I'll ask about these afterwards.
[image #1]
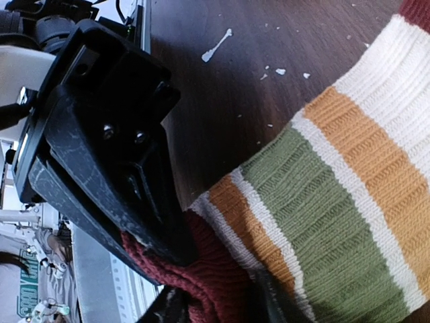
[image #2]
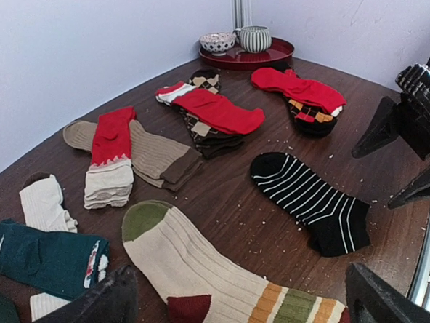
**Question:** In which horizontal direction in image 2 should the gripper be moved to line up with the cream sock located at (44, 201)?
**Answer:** left

